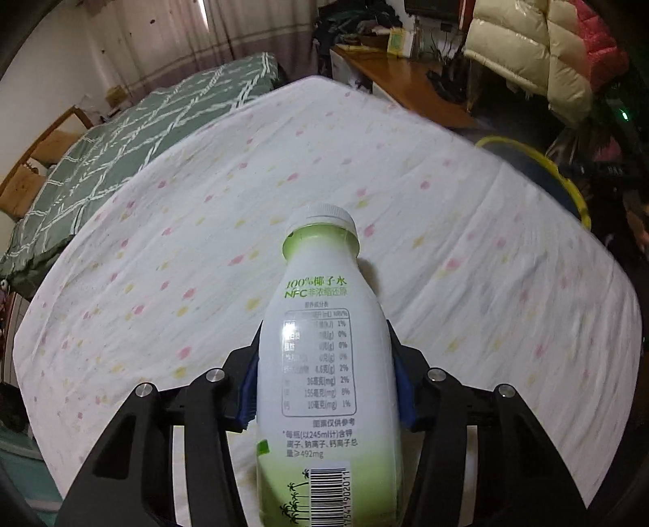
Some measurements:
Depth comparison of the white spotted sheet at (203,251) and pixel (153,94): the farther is pixel (153,94).
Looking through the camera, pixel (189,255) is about 6.8 inches away.
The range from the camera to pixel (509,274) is 5.5 inches.
